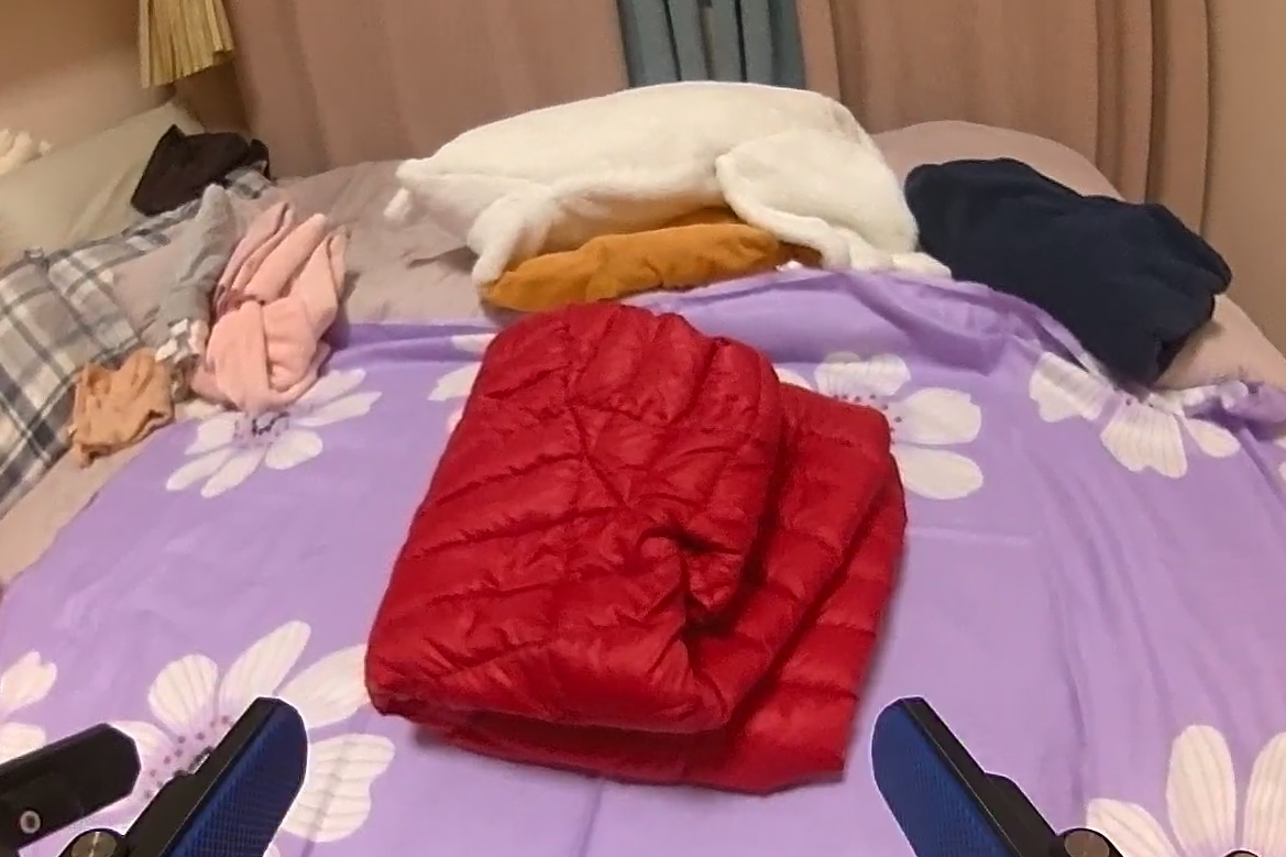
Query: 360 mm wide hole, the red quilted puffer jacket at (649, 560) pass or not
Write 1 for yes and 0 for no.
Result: 1
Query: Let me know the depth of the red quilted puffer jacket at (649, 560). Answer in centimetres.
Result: That's 28.0 cm.
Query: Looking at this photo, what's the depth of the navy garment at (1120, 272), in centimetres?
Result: Depth: 44.2 cm.
